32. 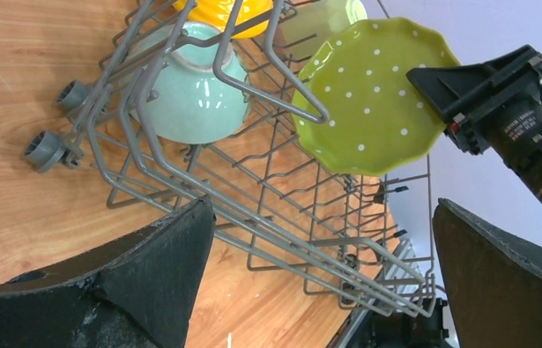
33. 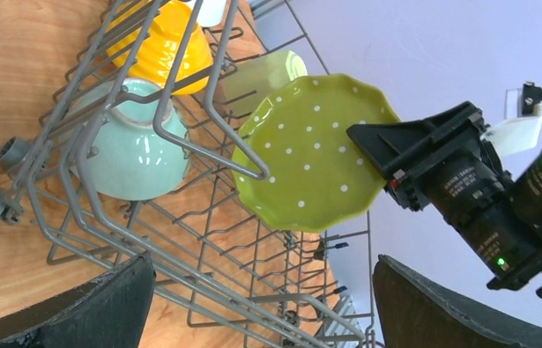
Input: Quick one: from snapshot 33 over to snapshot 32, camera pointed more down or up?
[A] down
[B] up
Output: A
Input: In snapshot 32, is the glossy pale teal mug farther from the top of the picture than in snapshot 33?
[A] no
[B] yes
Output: A
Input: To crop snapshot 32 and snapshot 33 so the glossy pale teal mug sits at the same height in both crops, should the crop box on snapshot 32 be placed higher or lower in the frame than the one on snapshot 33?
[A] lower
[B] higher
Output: B
